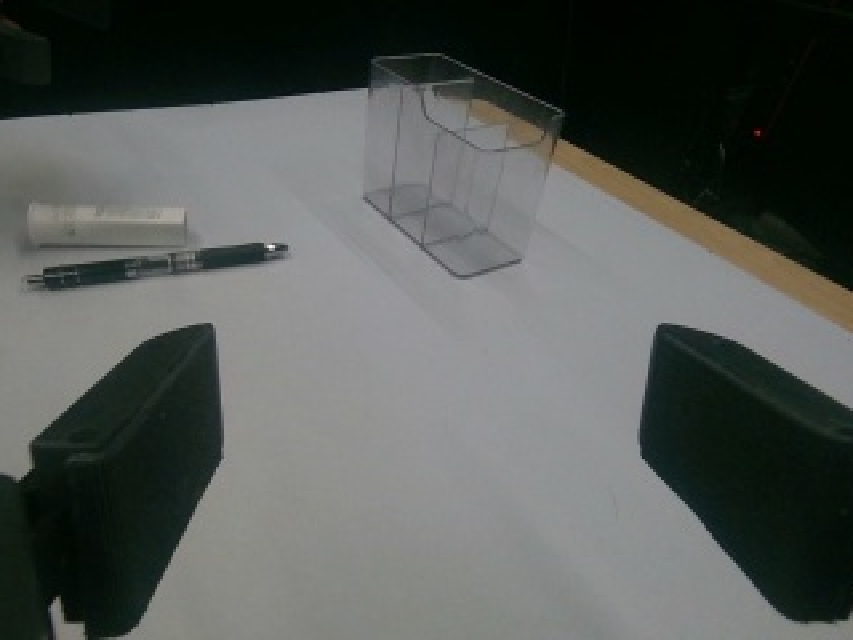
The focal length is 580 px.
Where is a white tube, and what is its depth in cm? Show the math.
Location: (86, 225)
Opposite edges: (27, 223), (185, 223)
Apparent span = 185 − 27 = 158 px
True span ≈ 9.1 cm
Distance = focal length × true span / apparent span = 580 × 9.1 / 158 = 33.4 cm
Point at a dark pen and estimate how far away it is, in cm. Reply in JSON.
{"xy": [65, 276], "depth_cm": 32.5}
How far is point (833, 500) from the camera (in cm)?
6.4
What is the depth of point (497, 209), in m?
0.350
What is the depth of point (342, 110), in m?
0.602
